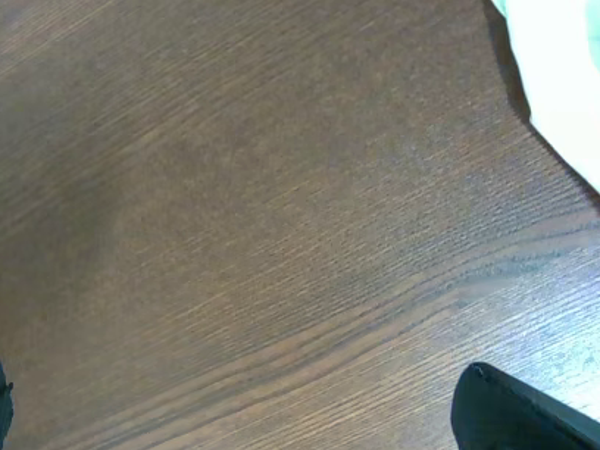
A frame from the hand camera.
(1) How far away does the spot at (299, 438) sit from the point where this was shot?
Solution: approx. 28.2 cm
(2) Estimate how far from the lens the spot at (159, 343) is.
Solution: approx. 28.9 cm
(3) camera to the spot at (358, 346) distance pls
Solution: approx. 28.4 cm
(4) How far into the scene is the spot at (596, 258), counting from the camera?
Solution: approx. 28.3 cm
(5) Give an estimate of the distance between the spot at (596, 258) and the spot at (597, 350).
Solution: approx. 4.9 cm
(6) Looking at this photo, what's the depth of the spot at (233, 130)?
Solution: approx. 29.6 cm
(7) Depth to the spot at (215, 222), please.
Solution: approx. 29.2 cm
